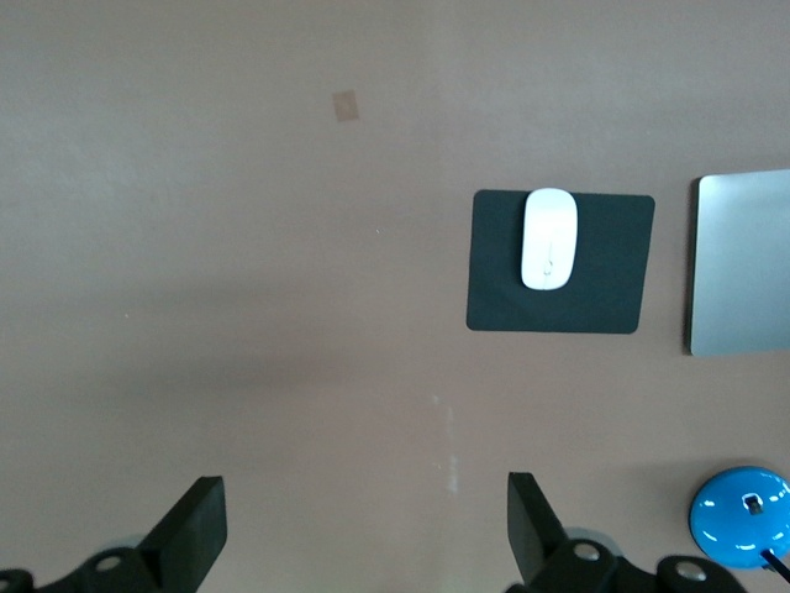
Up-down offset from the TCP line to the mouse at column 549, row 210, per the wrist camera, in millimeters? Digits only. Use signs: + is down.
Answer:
-130
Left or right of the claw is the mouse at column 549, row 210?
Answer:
right
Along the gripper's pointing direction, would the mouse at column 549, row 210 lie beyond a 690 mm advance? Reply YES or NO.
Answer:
NO.
